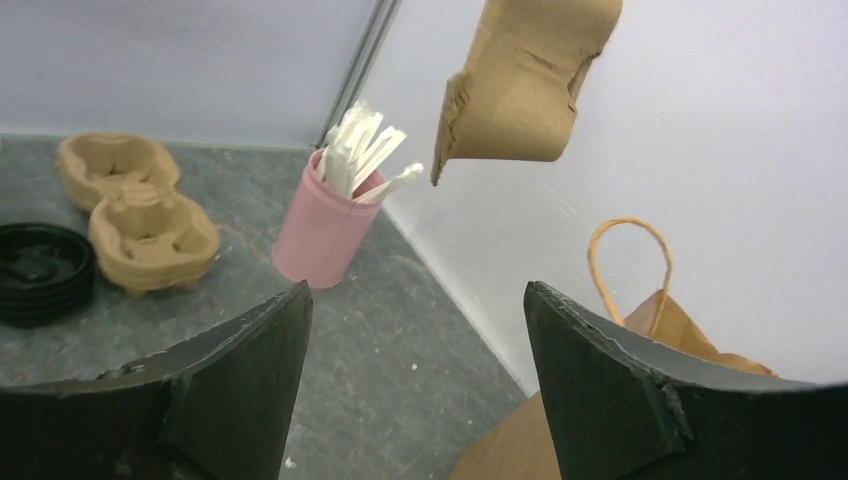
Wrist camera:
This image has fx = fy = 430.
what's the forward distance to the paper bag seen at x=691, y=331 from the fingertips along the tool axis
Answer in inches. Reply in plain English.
In the pointing direction, the distance still to close between the jaws and the paper bag seen at x=691, y=331 is 3 in.
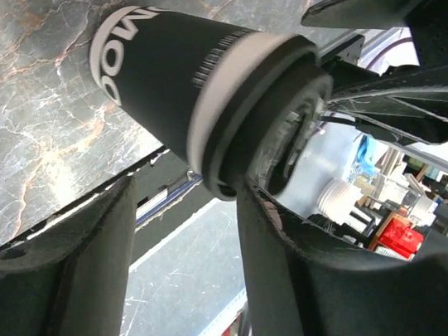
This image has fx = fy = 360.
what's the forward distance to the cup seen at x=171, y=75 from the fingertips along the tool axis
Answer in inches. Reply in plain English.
In the pointing direction, the distance still to close between the jaws and the cup seen at x=171, y=75 is 2 in.
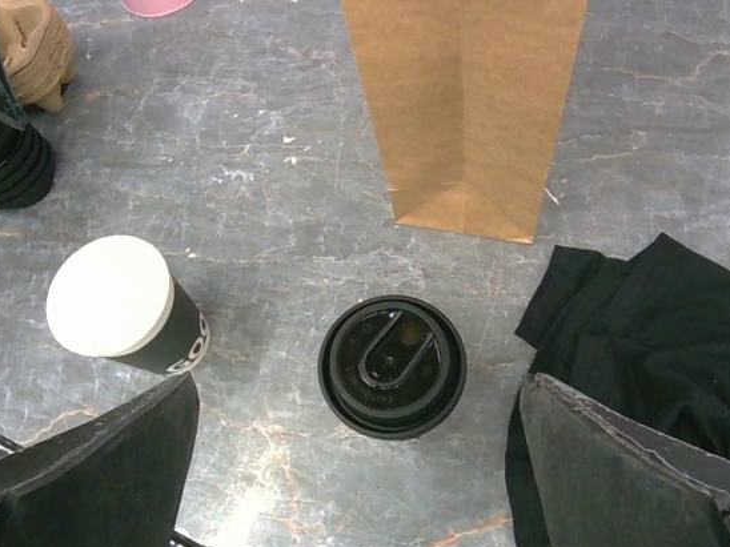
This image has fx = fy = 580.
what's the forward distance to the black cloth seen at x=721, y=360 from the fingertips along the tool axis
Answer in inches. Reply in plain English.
In the pointing direction, the distance still to close between the jaws and the black cloth seen at x=721, y=360 is 5 in.
